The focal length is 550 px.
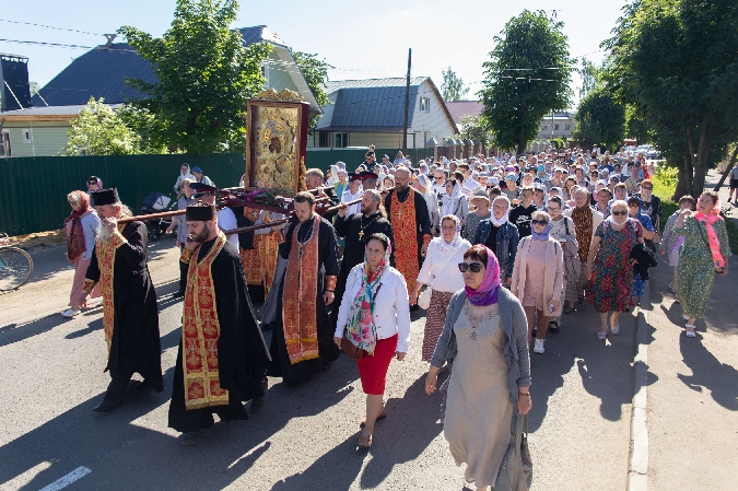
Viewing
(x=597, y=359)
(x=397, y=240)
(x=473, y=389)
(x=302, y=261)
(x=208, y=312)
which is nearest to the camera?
(x=473, y=389)

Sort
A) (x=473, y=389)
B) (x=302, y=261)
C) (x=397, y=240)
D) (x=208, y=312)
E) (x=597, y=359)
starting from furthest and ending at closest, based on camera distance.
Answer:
(x=397, y=240)
(x=597, y=359)
(x=302, y=261)
(x=208, y=312)
(x=473, y=389)

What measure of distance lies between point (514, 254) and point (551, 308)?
86 cm

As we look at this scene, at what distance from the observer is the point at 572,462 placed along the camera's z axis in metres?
4.54

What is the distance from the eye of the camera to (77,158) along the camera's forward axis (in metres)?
13.9

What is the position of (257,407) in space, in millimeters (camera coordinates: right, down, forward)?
(-1061, 1538, 5256)

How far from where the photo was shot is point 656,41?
52.0ft

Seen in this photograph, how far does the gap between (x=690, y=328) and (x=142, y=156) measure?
1383 centimetres

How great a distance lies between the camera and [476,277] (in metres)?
3.67

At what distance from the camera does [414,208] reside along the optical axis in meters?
8.40

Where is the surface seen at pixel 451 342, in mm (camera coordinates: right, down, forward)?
(578, 686, 3910)

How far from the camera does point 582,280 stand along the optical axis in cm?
883

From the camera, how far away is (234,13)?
1564 centimetres

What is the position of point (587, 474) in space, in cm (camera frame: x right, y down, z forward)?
(172, 180, 439)

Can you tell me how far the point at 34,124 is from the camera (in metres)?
24.7

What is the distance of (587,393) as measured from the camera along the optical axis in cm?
585

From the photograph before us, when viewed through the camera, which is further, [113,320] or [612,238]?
[612,238]

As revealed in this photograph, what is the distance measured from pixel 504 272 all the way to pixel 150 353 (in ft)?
13.9

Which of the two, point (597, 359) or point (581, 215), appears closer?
point (597, 359)

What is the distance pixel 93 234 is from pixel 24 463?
12.2 ft

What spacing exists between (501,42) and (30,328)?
36769 mm

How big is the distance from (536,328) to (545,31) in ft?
115

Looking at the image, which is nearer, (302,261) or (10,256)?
(302,261)
